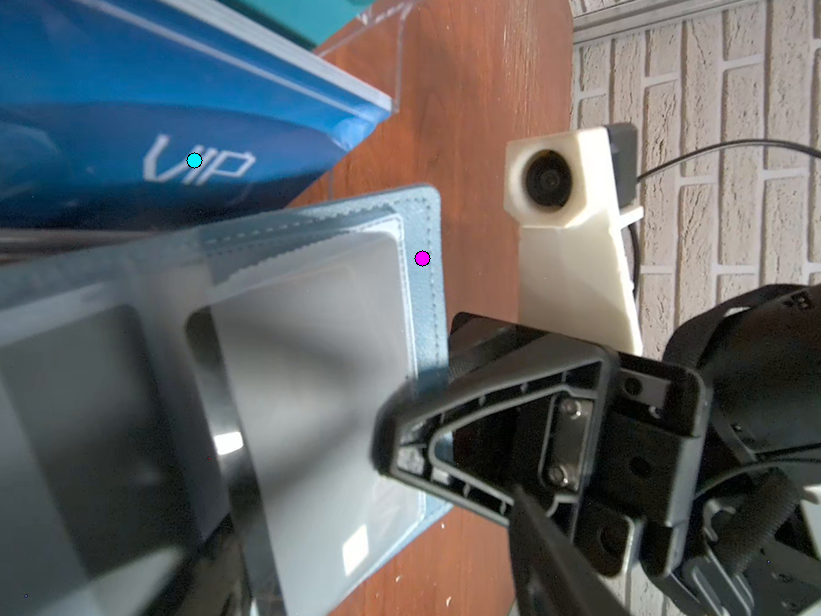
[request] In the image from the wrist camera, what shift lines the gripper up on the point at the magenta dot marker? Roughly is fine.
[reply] Move 1 cm to the right and 5 cm up to align with the point at the magenta dot marker.
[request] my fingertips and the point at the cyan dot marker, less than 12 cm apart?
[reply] Yes
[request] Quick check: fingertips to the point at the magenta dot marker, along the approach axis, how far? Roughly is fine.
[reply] 3 cm along the approach axis.
